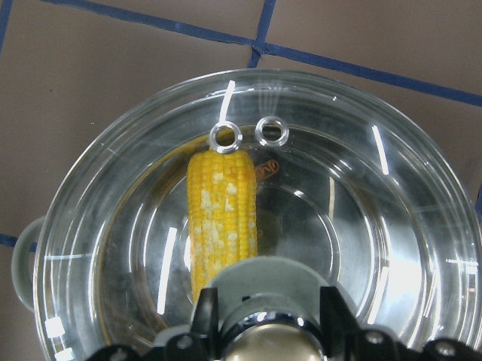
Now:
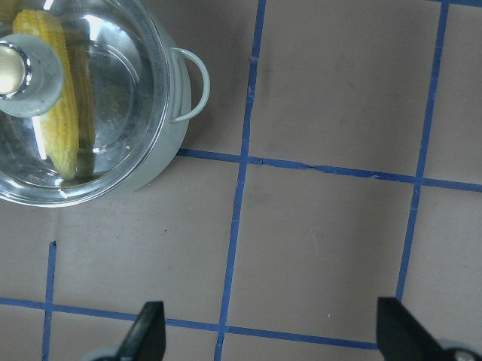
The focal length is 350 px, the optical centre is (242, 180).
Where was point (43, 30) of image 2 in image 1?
[241, 185]
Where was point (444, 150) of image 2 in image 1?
out of view
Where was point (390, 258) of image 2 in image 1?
out of view
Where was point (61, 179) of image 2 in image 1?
out of view
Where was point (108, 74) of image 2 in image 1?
[295, 231]
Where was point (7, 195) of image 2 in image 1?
out of view
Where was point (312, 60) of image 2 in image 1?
out of view
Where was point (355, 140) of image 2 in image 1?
out of view
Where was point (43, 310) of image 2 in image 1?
out of view
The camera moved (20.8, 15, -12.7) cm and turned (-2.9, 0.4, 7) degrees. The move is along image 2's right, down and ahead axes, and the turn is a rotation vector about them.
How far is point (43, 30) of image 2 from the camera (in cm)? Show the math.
Same point in image 1: (241, 185)
Lens distortion: small
Without the rotation = (241, 185) rotated by (2.9, -0.4, -7) degrees = (238, 168)
Disparity in x = 238 - 43 = 195 px
Pixels from centre = 238 - 242 = -4 px
Depth = (focal length * move right - pixels from centre * move ahead) / disparity = (350 * 20.8 - (-4) * (-12.7)) / 195 = (7280 - 50.8) / 195 = 7229.2 / 195 = 37.1 cm
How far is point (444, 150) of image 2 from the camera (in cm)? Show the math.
Same point in image 1: out of view, so can't triangulate
Estimated depth: about 47.0 cm
